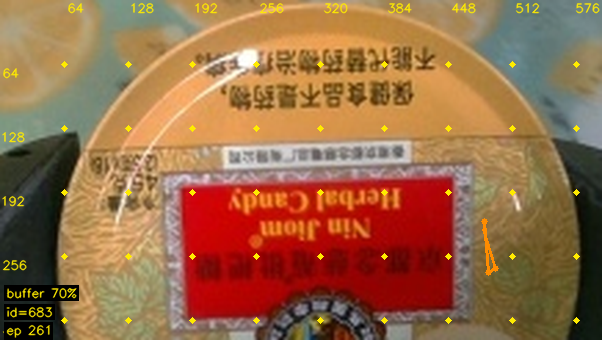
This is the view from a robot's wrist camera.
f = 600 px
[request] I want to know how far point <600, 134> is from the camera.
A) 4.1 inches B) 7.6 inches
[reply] B
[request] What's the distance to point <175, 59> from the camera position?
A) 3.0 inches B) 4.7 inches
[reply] A
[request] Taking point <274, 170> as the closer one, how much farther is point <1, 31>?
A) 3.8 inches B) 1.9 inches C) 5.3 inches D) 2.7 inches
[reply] A
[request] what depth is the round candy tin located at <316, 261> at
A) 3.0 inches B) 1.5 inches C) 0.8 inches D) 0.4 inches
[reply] A
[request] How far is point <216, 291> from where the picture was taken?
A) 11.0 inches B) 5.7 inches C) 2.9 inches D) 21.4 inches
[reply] C
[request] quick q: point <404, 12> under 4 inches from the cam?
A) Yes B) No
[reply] B
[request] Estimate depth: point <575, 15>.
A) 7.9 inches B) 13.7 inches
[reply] A
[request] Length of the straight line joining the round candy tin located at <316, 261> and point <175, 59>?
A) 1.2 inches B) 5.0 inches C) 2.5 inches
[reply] A
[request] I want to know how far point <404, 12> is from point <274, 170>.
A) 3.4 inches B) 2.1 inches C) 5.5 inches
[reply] C
